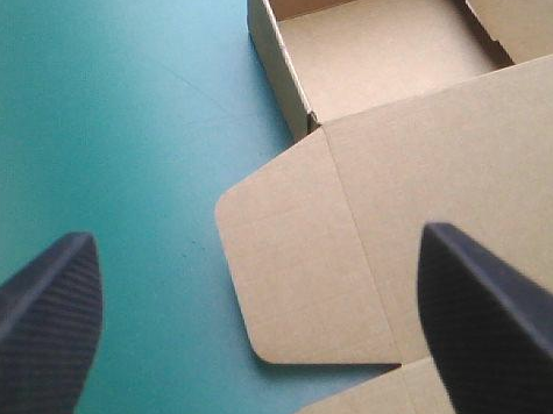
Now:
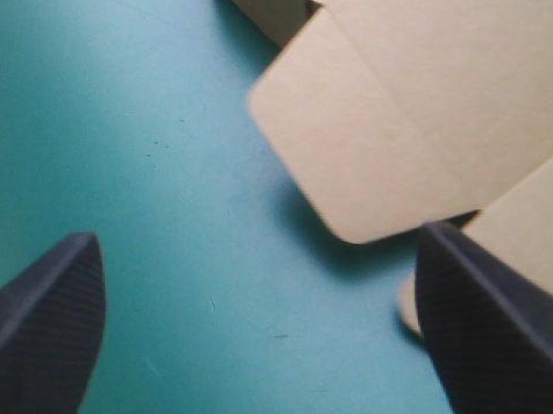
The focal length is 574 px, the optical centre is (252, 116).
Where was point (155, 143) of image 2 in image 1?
[192, 247]
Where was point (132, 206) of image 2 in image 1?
[163, 315]
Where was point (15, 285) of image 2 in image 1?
on the gripper
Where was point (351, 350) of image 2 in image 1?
out of view
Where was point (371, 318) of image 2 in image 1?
out of view
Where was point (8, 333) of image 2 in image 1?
on the gripper
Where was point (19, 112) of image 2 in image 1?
[62, 188]
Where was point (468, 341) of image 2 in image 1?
on the gripper
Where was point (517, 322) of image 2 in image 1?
on the gripper
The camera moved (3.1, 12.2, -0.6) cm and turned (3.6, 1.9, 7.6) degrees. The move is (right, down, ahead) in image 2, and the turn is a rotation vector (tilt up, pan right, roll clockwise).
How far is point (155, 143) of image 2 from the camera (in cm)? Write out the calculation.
Same point in image 1: (192, 247)
Lens distortion: small
With the camera's turn undone = (192, 247) rotated by (-3.6, -1.9, -7.6) degrees = (192, 294)
Parallax in y = 294 - 143 = 151 px
Pixels from centre = 294 - 116 = 178 px
Depth = (focal length × move down - pixels from centre × move ahead) / parallax = (574 × 12.2 - 178 × (-0.6)) / 151 = (7002.8 - (-106.8)) / 151 = 7109.6 / 151 = 47.1 cm
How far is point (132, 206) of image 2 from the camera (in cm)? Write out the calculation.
Same point in image 1: (163, 315)
Lens distortion: small
With the camera's turn undone = (163, 315) rotated by (-3.6, -1.9, -7.6) degrees = (171, 369)
Parallax in y = 369 - 206 = 163 px
Pixels from centre = 369 - 116 = 253 px
Depth = (focal length × move down - pixels from centre × move ahead) / parallax = (574 × 12.2 - 253 × (-0.6)) / 163 = (7002.8 - (-151.8)) / 163 = 7154.6 / 163 = 43.9 cm
